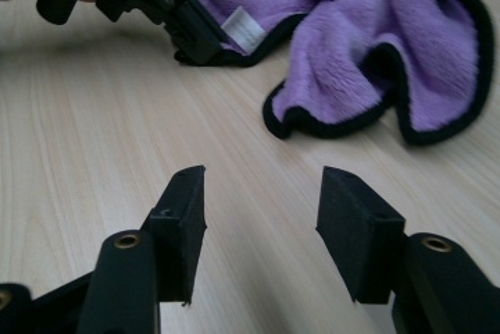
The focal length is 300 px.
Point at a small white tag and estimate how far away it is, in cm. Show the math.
Position in the image: (240, 25)
Endpoints: (234, 40), (255, 19)
Size in the image = sqrt((255 - 234)^2 + (40 - 19)^2) = 30 px
Physical size: about 2.1 cm
Depth = focal length * physical size / size in the image = 300 * 2.1 / 30 = 21.0 cm
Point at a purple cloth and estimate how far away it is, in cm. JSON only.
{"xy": [353, 75], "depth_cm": 16.9}
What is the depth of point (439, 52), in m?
0.169
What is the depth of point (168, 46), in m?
0.252
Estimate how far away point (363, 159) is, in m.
0.173
